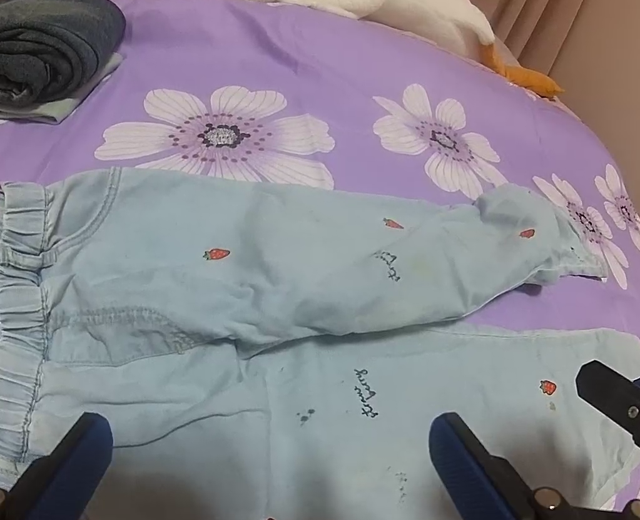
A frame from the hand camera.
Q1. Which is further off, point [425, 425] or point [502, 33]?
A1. Point [502, 33].

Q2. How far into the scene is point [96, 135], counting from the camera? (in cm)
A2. About 32.3 cm.

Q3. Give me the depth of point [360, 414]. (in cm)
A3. About 22.1 cm.

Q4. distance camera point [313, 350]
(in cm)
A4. About 23.7 cm.

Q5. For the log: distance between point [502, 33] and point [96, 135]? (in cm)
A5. About 162.2 cm.

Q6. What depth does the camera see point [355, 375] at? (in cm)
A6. About 23.7 cm.

